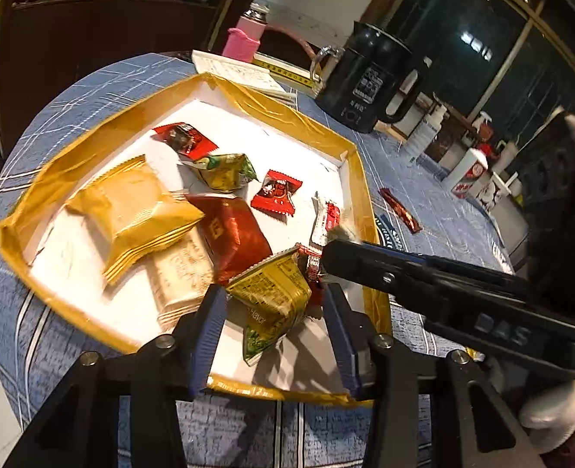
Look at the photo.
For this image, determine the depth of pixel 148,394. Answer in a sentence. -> Seen from the camera, pixel 148,394 lies at a depth of 5.5 cm.
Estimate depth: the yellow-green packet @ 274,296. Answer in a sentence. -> The yellow-green packet @ 274,296 appears at a camera distance of 13.3 cm.
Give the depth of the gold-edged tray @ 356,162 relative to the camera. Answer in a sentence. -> The gold-edged tray @ 356,162 is at a depth of 32.0 cm.
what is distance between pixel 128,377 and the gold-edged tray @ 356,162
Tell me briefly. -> Straight-line distance, pixel 128,377 to the gold-edged tray @ 356,162: 32.0 cm.
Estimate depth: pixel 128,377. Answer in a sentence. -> In this image, the depth of pixel 128,377 is roughly 6.3 cm.
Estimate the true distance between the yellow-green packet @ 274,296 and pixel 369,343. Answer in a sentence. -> As the crow flies, the yellow-green packet @ 274,296 to pixel 369,343 is 6.4 cm.
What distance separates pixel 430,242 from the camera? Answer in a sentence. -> The distance from the camera to pixel 430,242 is 36.8 cm.
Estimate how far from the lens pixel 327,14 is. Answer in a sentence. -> The photo places pixel 327,14 at a depth of 131.2 cm.
